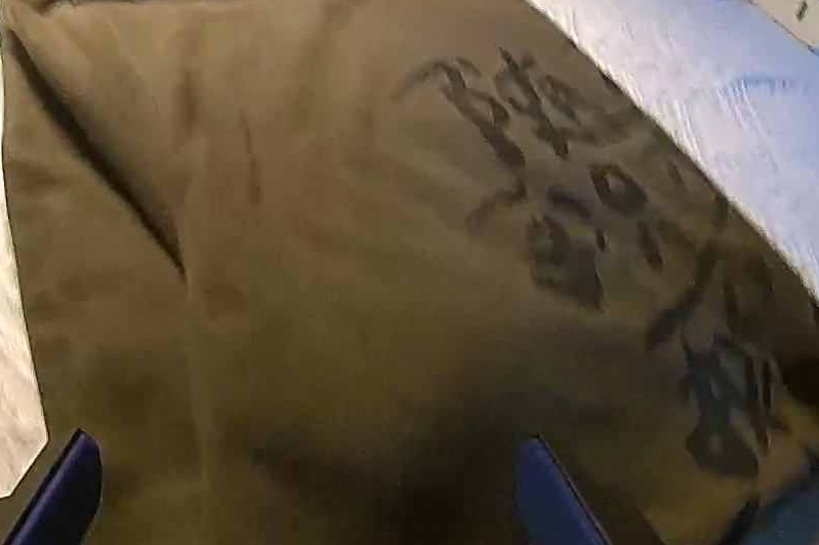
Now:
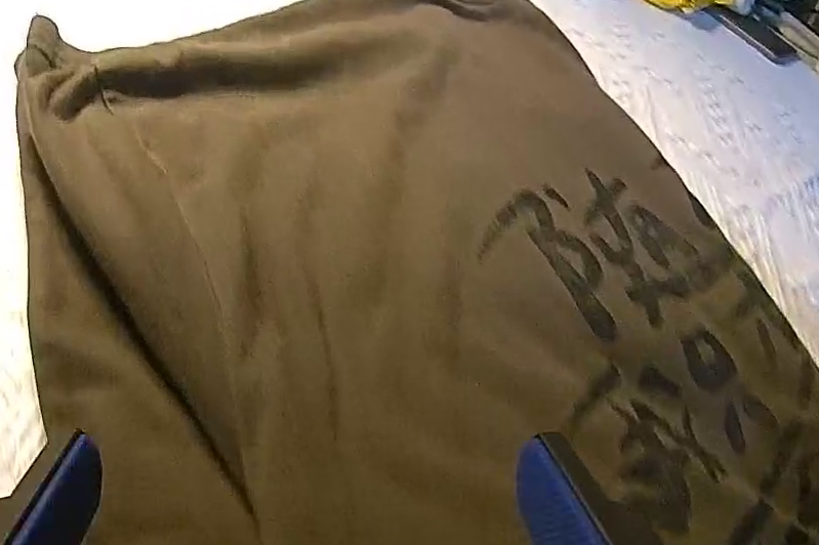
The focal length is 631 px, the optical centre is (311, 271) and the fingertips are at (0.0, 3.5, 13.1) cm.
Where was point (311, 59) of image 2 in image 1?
out of view
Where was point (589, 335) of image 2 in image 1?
[497, 160]
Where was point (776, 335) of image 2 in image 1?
[687, 175]
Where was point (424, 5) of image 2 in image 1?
out of view
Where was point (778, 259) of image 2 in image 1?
[699, 135]
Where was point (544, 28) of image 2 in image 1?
out of view
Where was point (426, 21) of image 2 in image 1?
out of view
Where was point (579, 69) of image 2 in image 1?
out of view
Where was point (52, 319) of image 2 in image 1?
[22, 146]
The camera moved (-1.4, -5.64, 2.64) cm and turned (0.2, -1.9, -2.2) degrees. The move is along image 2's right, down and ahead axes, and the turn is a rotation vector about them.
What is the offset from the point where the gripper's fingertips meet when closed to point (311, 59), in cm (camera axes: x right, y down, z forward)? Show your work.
In image 1: out of view, so can't triangulate
Estimated depth ≈ 25.6 cm
Right of the camera ≈ 0.0 cm
Down from the camera ≈ -8.9 cm
Offset = (right, down, depth) - fingertips = (0.0, -8.9, 25.6) - (0.0, 3.5, 13.1) = (0.0, -12.4, 12.5) cm
Between the fingers? no
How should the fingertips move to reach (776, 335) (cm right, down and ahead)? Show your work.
In image 1: (687, 175)
Lens distortion: too large to triangulate
Estimated depth ≈ 19.2 cm
Right of the camera ≈ 17.8 cm
Down from the camera ≈ 2.4 cm
Offset = (right, down, depth) - fingertips = (17.8, 2.4, 19.2) - (0.0, 3.5, 13.1) = (17.8, -1.1, 6.1) cm
Between the fingers? no
